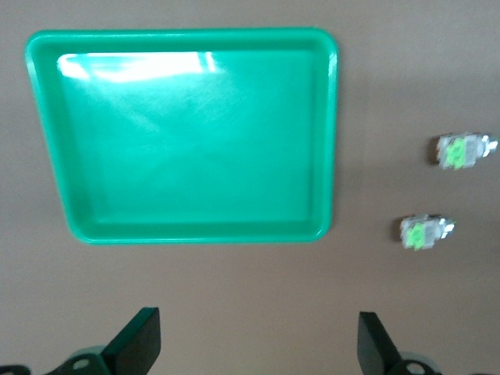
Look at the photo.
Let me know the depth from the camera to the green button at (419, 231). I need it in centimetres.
around 44.0 centimetres
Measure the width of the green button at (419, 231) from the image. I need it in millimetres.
around 44 millimetres
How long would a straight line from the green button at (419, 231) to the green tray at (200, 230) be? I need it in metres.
around 0.289 metres
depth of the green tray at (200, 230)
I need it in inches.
around 17.6 inches
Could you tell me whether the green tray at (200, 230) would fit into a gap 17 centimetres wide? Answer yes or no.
no
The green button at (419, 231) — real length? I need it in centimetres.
around 7.1 centimetres
